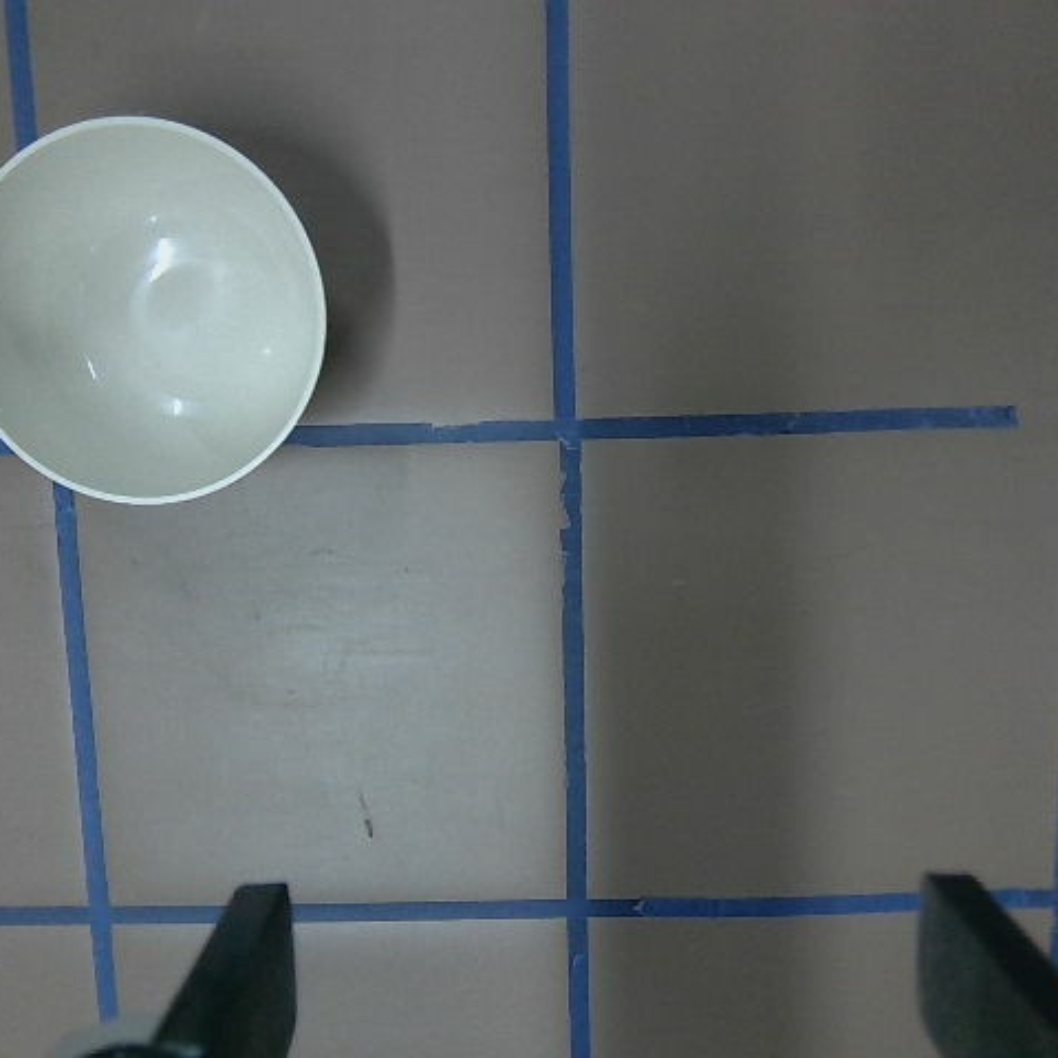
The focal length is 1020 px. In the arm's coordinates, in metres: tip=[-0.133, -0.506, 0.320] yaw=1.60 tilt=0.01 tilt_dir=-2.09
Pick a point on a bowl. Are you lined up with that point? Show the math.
Bowl: pixel (139, 318)
Going straight down, the gripper lands at: (558, 580)
Gap right in the picture ≈ -0.188 m
Gap up in the picture ≈ 0.126 m
Picture right, in the arm's axes = (cos(yaw), sin(yaw)) = (cos(1.60), sin(1.60)) = (-0.029, 1.000)
Picture up, in the arm's axes = (-sin(yaw), cos(yaw)) = (-1.000, -0.029)
Move = gap right × picture right + gap up × picture up = -0.188 × (-0.029, 1.000) + 0.126 × (-1.000, -0.029) = (-0.121, -0.192) m
Goal = tip + move = (-0.133, -0.506) + (-0.121, -0.192) = (-0.254, -0.698) m
Length of the move = √((-0.121)² + (-0.192)²) = 0.227 m
Lined up (within 0.02 m)? 0.227 ≥ 0.02, so no
